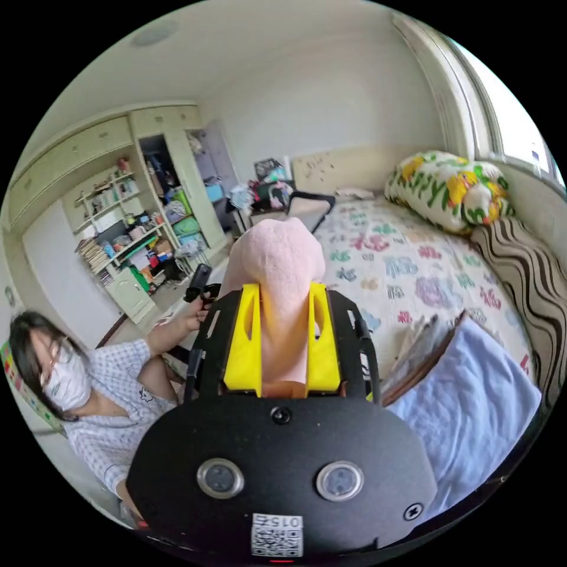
- What's the distance from my viewpoint to point (212,231), in feet? Leave out the unit.
= 9.2
- From this vantage point, how far off is point (221,180), in feet? Leave out the unit.
= 8.8
- i need the depth for point (228,162)
(Unit: feet) Leave out the unit.
= 7.8
- For this image, determine the depth of point (393,356). (Unit: feet) Leave out the unit.
= 1.1
- Is point (147,306) less than 10 ft from the camera? Write 1 for yes and 0 for no.
= 1
- Depth estimate for point (169,253), please. (Unit: feet) Leave out the unit.
= 7.3
- Estimate the camera's range to point (263,199). (Unit: feet) Leave out the unit.
= 7.1
- I'm wondering how far point (263,199) is from point (212,231). (Unit: feet) Leave out the unit.
= 4.0
